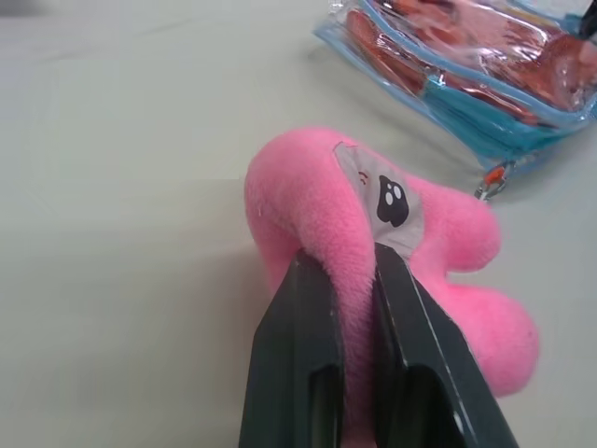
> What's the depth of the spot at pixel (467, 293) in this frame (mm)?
114 mm
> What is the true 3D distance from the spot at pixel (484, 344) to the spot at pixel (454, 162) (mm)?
147 mm
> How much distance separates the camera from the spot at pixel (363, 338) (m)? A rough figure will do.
0.07 m
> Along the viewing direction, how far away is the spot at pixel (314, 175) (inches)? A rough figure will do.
3 in
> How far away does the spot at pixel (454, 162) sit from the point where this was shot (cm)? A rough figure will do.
22 cm
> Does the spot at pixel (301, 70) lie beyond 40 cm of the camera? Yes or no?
No
